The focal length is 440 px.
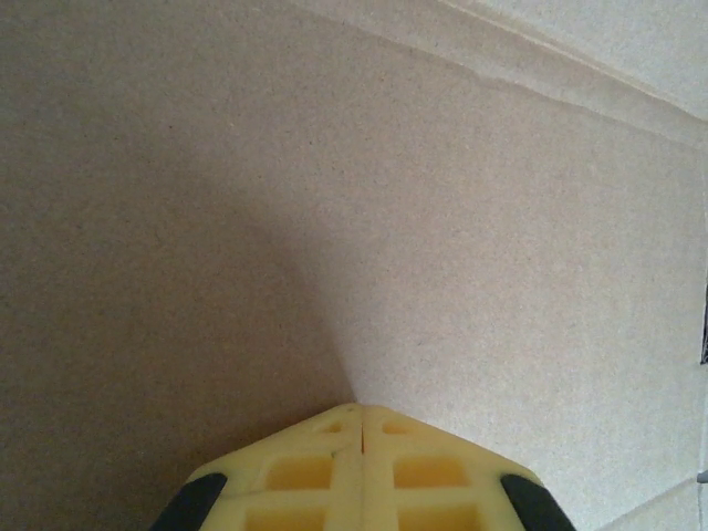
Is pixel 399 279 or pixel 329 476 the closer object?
pixel 329 476

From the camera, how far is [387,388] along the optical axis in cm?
10.3

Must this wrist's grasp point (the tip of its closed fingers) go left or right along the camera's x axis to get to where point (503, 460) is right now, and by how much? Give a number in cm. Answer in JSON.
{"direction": "right", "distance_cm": 2.2}

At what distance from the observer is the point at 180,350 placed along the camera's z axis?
78mm

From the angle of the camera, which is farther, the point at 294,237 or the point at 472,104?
the point at 472,104

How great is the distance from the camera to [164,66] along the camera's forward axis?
0.242 feet

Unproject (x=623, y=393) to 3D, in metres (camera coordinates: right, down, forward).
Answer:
(0.101, 0.047, 0.162)

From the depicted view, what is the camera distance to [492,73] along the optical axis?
4.55 inches

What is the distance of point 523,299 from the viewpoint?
12.8 cm

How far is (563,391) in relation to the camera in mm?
141

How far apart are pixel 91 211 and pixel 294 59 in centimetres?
4.7

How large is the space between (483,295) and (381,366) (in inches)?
1.46

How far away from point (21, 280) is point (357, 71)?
7.3 centimetres

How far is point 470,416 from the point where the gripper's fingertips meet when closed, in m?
0.040

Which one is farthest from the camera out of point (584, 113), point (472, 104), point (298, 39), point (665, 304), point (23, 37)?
point (665, 304)

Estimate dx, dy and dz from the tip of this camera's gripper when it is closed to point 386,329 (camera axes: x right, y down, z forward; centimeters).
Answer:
(0.7, -2.0, 0.8)

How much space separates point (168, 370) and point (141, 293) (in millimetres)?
14

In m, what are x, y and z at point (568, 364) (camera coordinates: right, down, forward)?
(0.070, 0.031, 0.142)

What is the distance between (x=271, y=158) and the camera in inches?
3.32

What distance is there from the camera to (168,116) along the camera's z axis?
7.4 cm

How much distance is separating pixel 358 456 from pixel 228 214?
48 millimetres

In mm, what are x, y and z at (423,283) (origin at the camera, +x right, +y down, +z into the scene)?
(17, 4, 106)

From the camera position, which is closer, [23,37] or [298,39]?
[23,37]

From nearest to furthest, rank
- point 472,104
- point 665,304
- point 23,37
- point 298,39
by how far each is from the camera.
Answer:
point 23,37
point 298,39
point 472,104
point 665,304

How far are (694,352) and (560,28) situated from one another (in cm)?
15.4

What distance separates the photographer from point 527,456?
13.3 cm

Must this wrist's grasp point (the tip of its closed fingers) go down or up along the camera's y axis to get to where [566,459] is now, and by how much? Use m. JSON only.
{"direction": "down", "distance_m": 0.030}
